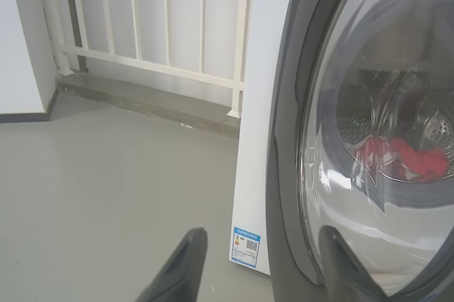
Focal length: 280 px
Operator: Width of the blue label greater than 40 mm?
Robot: yes
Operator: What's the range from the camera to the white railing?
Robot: 1265 mm
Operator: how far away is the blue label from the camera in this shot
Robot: 686 mm
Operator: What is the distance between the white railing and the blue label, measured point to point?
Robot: 1100 mm
